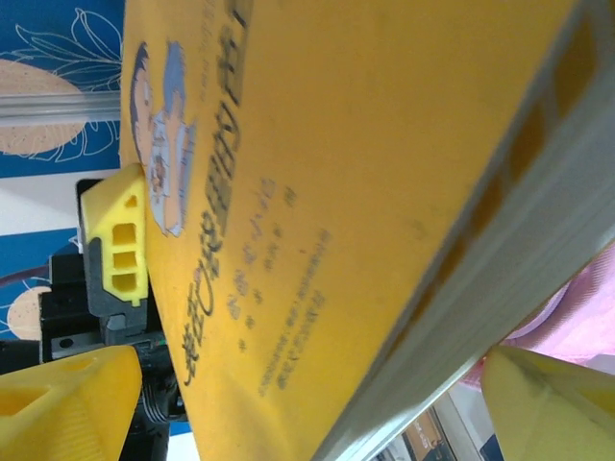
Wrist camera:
[request] Does the gripper overshoot the student bag near (577, 307) with its fingertips when it advances 20 centimetres in its pointing direction?
[reply] yes
[request] If the yellow book near (317, 192) were picked up and set down at the student bag near (577, 307), which way would it have moved across the image: left or right?
[reply] right
[request] Vertically in the frame, which direction is the student bag near (577, 307) from the yellow book near (317, 192): down or up?
[reply] down
[request] Judging by depth from the camera, is the yellow book near (317, 192) closer or farther than the student bag near (577, 307)?
[reply] closer
